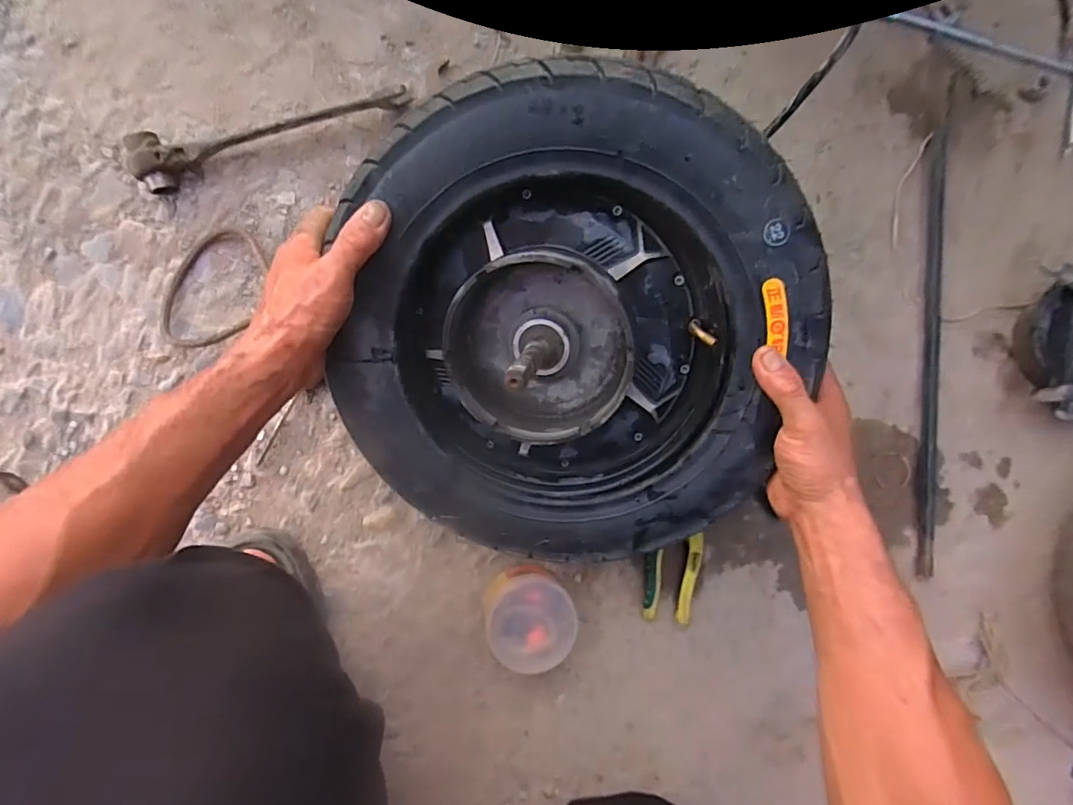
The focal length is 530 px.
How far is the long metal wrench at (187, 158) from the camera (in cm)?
53.1
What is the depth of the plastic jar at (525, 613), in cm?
51.2
